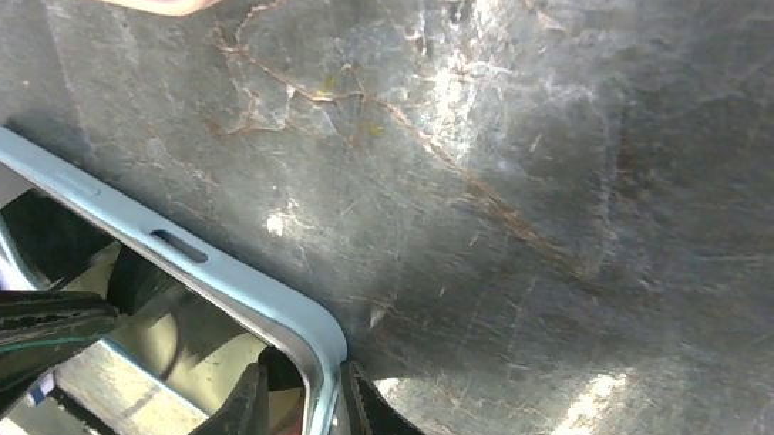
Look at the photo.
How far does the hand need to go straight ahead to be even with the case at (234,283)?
1.5 centimeters
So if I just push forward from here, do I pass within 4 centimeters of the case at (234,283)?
Yes
